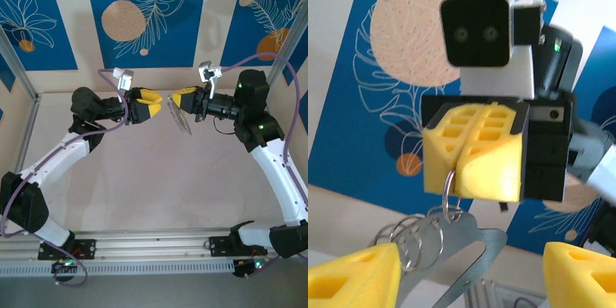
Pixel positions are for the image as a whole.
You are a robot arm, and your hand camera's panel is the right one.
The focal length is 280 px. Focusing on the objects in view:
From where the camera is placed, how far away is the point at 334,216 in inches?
27.96

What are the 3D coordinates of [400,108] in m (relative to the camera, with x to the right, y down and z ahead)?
(-0.145, -0.107, 0.653)

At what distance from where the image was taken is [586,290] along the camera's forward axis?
0.204ft

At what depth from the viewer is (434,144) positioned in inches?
5.09

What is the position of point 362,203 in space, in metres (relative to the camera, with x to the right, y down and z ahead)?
(-0.253, 0.126, 0.708)

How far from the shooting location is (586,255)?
7.8 centimetres

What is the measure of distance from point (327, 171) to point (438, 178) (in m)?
0.638

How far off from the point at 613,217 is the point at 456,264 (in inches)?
19.12

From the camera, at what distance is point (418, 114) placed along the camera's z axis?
0.660 metres

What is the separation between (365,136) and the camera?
0.663 m

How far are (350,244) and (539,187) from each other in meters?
0.690

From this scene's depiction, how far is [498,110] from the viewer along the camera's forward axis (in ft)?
0.510

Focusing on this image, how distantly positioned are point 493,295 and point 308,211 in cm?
53.3

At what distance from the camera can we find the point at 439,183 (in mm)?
125

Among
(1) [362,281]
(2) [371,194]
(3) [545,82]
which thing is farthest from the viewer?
(2) [371,194]

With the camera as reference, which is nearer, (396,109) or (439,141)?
(439,141)

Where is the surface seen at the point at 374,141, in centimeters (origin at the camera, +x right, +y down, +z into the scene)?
(-21.0, -3.0, 66.8)

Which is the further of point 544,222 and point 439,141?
point 544,222

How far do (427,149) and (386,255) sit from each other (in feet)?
0.202

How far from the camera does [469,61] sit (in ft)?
0.574

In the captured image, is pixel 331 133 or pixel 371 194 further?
pixel 371 194

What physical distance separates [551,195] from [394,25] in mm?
563

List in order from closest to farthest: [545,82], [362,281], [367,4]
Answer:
[362,281]
[545,82]
[367,4]
